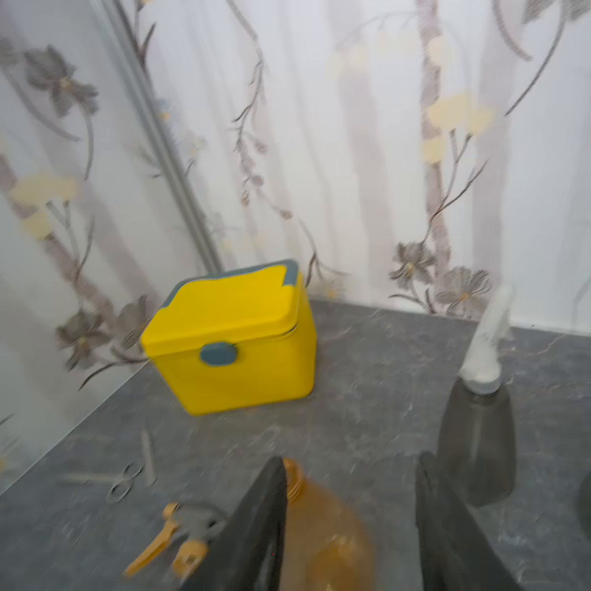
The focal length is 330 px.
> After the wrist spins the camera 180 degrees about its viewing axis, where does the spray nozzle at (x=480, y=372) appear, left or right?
left
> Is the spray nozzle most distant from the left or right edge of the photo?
left
